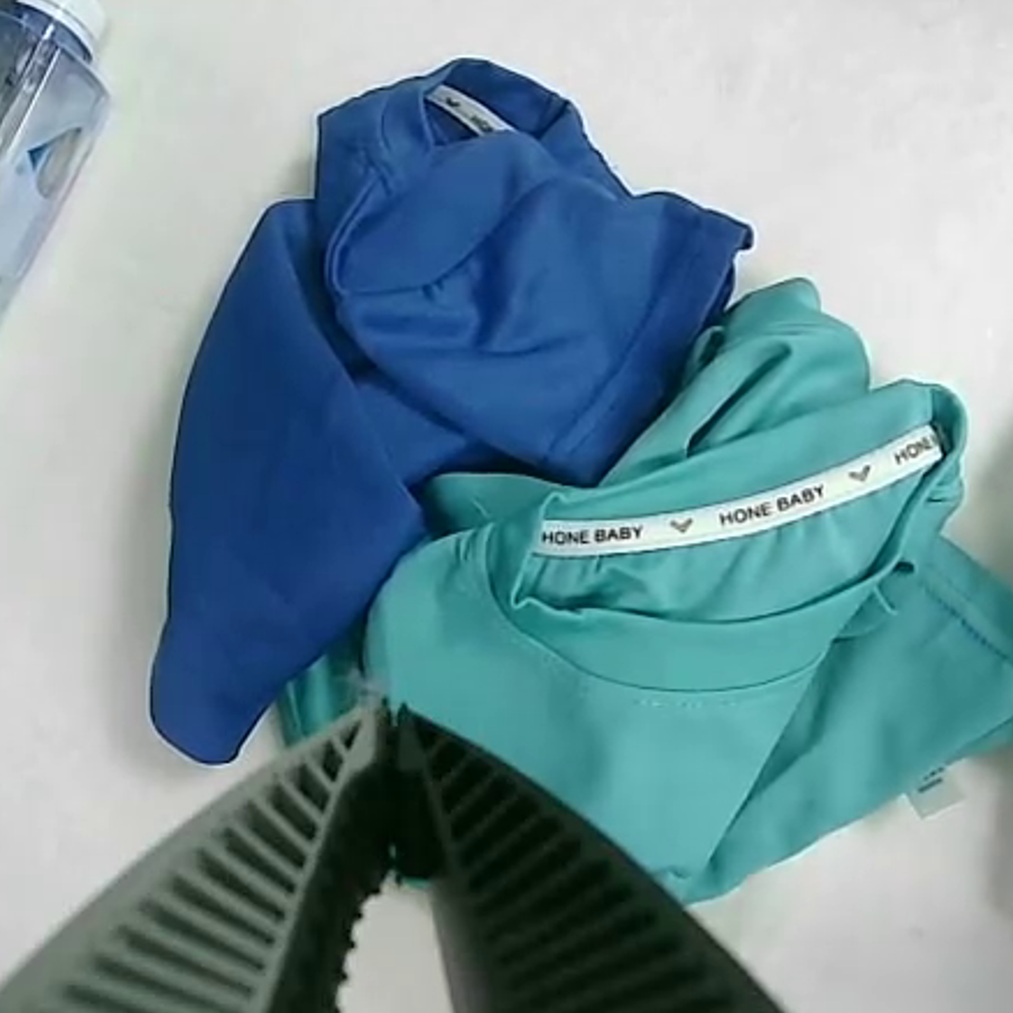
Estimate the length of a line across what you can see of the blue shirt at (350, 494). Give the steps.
True size ≈ 24.3 cm
Edges: (192, 756), (579, 118)
Size in the image = √((579 - 192)² + (756 - 118)²) = 746 px
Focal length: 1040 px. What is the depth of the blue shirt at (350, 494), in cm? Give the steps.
Distance from the camera = focal length · true size / size in the image = 1040 · 24.3 / 746 = 33.9 cm
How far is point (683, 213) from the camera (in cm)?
32.1
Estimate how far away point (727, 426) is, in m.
0.284
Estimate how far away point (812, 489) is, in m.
0.277
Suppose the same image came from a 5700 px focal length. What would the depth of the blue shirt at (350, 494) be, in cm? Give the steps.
Distance from the camera = focal length · true size / size in the image = 5700 · 24.3 / 746 = 185.7 cm
